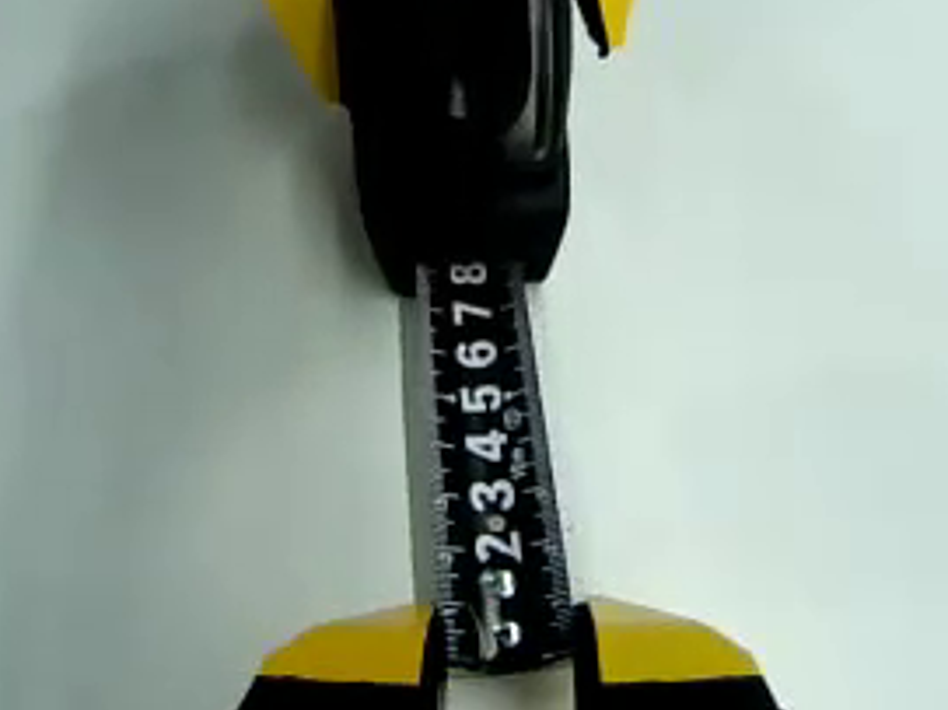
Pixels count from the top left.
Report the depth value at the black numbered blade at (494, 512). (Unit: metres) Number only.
0.125

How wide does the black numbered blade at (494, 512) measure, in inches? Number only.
0.8

